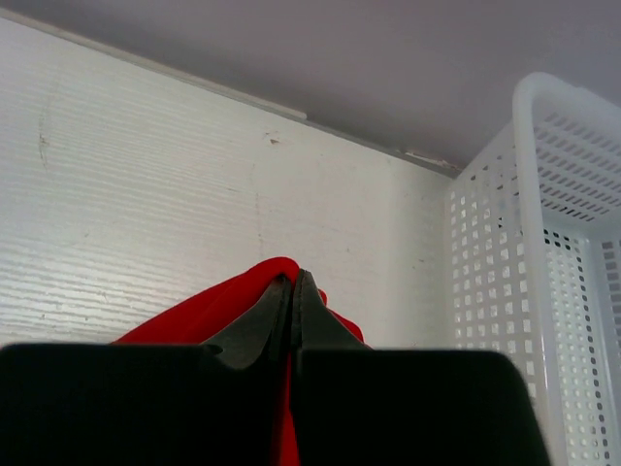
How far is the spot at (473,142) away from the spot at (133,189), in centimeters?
around 25.7 centimeters
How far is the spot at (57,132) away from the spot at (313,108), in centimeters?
around 16.8 centimeters
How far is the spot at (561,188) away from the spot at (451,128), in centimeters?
around 11.0 centimeters
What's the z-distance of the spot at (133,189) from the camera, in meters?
around 0.212 meters
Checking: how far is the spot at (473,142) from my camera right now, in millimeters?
around 308 millimeters
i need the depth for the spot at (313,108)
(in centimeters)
around 28.7 centimeters
